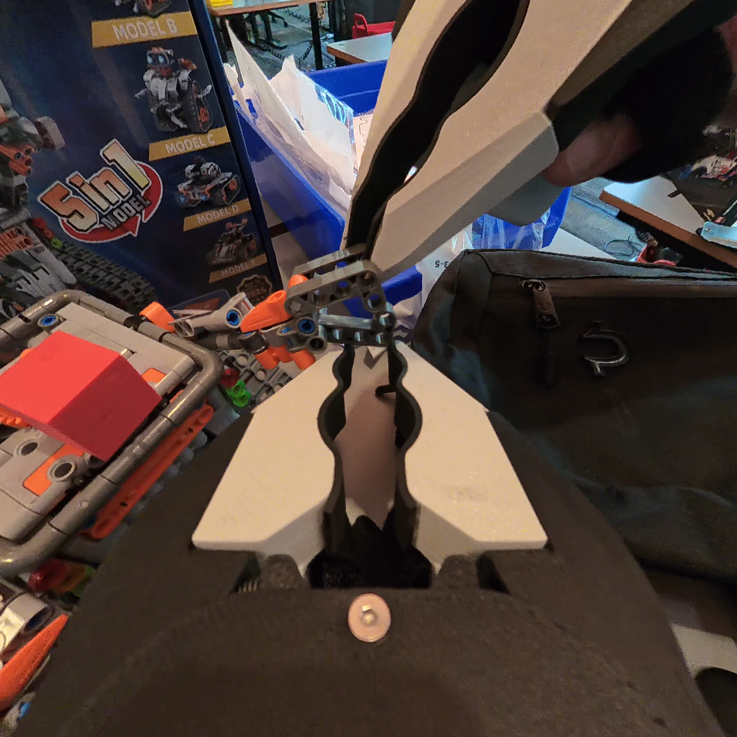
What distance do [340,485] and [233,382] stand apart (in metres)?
0.089

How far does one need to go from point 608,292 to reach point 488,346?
81 millimetres

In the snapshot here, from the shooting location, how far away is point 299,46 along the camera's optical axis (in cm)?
440.4

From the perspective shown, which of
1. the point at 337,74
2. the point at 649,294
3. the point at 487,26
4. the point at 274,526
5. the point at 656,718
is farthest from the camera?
the point at 337,74

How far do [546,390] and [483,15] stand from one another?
176mm

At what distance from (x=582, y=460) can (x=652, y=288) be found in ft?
0.392

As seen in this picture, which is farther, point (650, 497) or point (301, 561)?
point (650, 497)

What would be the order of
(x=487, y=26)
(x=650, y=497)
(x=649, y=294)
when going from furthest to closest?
(x=649, y=294)
(x=650, y=497)
(x=487, y=26)

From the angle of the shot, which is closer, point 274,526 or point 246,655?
point 246,655

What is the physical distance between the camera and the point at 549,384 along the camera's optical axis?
0.206 meters

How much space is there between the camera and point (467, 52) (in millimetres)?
102

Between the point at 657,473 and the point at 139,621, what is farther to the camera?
the point at 657,473

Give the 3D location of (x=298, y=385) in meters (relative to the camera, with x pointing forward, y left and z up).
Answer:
(0.105, 0.021, -0.006)

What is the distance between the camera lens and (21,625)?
9.3cm

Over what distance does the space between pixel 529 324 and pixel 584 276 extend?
0.050 m

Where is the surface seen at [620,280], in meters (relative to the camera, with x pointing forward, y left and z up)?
(0.217, -0.159, 0.055)

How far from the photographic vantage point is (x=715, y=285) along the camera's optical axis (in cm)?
20.6

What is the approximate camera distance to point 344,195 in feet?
0.829

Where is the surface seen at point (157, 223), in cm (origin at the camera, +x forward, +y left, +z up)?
(22.5, 13.6, 9.2)

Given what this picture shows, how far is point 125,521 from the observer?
0.395ft

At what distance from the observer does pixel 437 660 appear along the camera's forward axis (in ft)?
0.142

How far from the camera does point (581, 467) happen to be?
6.95 inches

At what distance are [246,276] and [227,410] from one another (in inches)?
6.74
